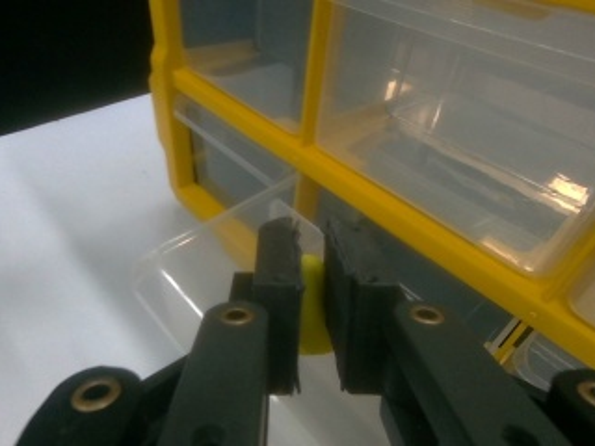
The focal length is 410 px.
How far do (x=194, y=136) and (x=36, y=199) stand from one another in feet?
0.519

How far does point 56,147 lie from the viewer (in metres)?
0.389

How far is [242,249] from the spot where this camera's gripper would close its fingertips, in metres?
0.096

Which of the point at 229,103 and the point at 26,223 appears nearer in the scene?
the point at 229,103

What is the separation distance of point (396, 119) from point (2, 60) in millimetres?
404

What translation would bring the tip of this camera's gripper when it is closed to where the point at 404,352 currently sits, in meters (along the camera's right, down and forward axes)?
(0.015, 0.014, -0.047)

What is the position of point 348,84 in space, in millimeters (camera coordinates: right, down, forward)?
(22, -59, 175)

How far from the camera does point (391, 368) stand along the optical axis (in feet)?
0.242

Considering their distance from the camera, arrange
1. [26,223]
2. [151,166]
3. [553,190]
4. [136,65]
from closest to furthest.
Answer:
[553,190] < [26,223] < [151,166] < [136,65]

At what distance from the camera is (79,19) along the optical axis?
0.398 meters

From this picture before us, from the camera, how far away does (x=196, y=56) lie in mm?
252

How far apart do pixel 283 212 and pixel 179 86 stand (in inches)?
5.05

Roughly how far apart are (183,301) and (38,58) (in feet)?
1.264

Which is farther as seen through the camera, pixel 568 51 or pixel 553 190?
pixel 553 190

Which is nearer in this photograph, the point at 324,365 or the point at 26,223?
the point at 324,365

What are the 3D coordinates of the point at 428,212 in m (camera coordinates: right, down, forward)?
(0.054, -0.004, 0.170)

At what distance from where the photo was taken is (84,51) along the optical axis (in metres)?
0.416

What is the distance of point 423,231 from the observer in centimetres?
16.7

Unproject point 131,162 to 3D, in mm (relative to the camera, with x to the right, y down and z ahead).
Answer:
(-161, -59, 382)

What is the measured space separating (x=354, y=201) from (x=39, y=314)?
21.6 centimetres

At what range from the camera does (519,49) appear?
0.116 metres

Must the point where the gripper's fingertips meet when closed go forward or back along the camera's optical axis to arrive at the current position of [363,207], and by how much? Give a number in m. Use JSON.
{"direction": "forward", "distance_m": 0.074}

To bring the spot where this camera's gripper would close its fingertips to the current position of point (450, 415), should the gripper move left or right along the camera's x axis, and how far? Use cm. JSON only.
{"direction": "right", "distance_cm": 1.7}

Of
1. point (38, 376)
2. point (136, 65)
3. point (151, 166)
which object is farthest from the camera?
point (136, 65)

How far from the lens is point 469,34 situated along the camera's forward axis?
12.2 cm

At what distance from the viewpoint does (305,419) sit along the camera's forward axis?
0.731 feet

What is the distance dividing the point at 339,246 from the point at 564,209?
8.9cm
